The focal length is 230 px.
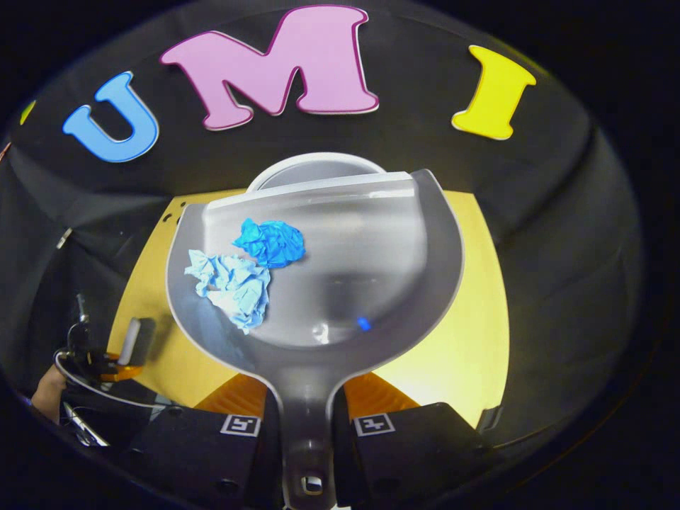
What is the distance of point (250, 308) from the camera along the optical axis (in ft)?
0.44

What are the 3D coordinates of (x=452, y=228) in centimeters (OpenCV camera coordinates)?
(6.8, -1.8, 12.2)

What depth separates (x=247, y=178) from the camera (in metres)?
0.53

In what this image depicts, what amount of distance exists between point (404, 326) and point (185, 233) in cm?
16.0

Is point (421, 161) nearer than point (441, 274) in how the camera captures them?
No

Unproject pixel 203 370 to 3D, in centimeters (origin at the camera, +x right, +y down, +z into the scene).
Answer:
(-27.8, 28.3, 35.6)

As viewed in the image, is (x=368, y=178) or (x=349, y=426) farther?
(x=368, y=178)

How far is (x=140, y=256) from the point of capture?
0.53 meters

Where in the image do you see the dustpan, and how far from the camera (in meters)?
(342, 284), 0.142 meters

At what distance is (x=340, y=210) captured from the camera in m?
0.15

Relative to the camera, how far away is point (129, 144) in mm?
303

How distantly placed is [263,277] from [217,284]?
0.04 m

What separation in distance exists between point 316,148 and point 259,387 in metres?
0.46

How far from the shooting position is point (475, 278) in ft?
1.45

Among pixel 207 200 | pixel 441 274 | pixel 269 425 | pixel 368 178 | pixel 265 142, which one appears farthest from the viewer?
pixel 207 200

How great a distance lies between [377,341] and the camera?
0.381 feet

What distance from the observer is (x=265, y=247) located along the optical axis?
0.15 meters

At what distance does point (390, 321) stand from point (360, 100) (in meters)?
0.36
